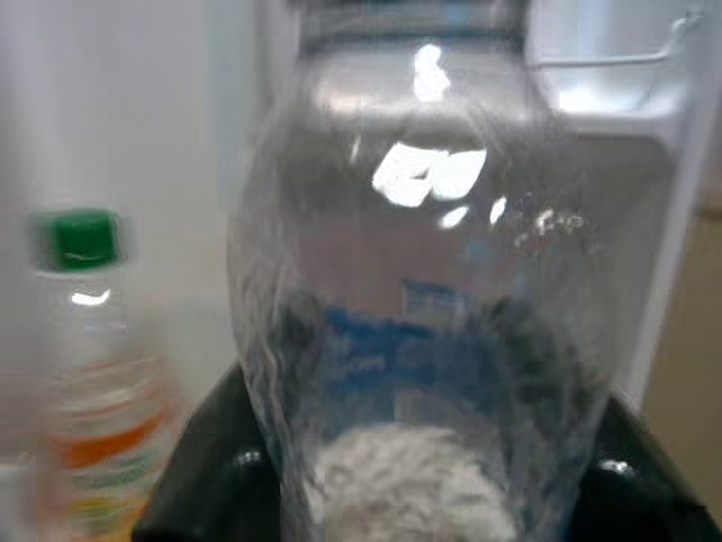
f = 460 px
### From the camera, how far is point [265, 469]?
The camera is 0.064 m from point [265, 469].

